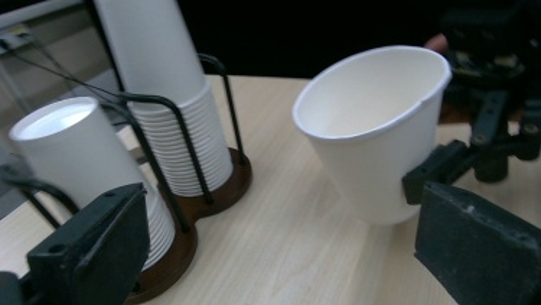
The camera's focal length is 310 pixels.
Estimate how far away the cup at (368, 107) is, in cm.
18.5
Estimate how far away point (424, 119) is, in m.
0.154
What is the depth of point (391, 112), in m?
0.200
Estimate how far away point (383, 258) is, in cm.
24.7
